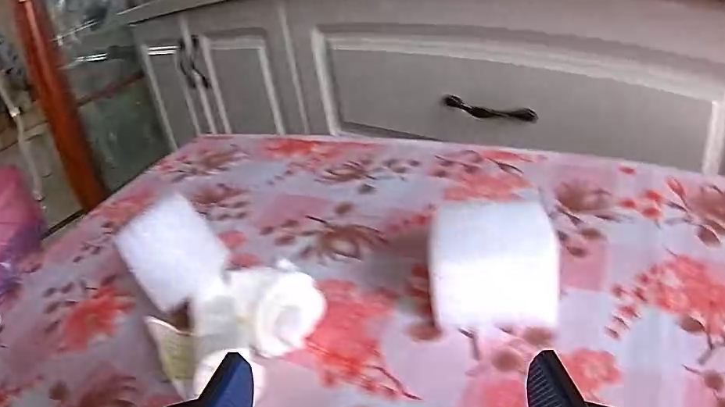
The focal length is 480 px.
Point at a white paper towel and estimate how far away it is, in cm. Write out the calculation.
Pixel: (493, 251)
Edge pixels: (429, 266), (559, 262)
Apparent span = sqrt((559 - 429)**2 + (266 - 262)**2) = 130 px
Physical span ~ 6.8 cm
Distance = focal length * physical span / apparent span = 480 * 6.8 / 130 = 25.1 cm
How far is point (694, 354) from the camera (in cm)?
22.5
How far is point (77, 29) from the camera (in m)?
1.16
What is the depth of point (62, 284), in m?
0.37
